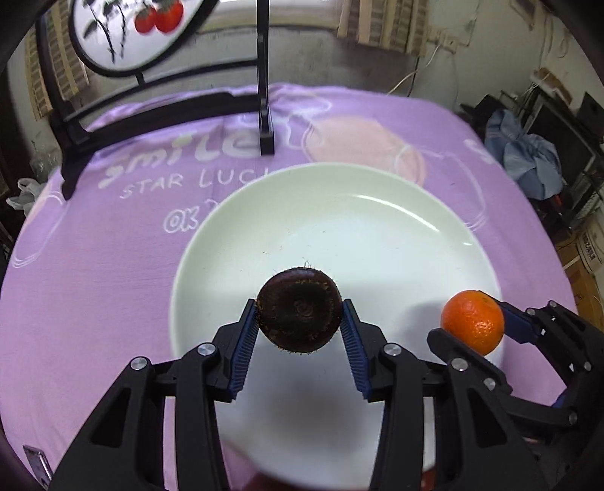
1. If someone slid the mandarin over to the white plate @ (x=340, y=212), would it travel up or down in the frame?
up
2. Seen from the wrist camera, is moving the white plate @ (x=340, y=212) toward the mandarin a move to the right or to the left?
right
3. Moving the mandarin toward the dark brown round fruit @ (x=299, y=311): is that a move to the left or to the right in this view?
left
4. Is the measured width of the dark brown round fruit @ (x=299, y=311) below 0.1 metres?
yes
5. Would getting the mandarin to the white plate @ (x=340, y=212) involve moving it closer to the camera or farther from the camera?
farther
6. If someone slid the dark brown round fruit @ (x=299, y=311) over to the white plate @ (x=340, y=212), would it travel up or down in the frame?
up
7. which direction in depth does the white plate @ (x=340, y=212) travel to get to the dark brown round fruit @ (x=299, y=311): farther from the camera or closer to it?
closer
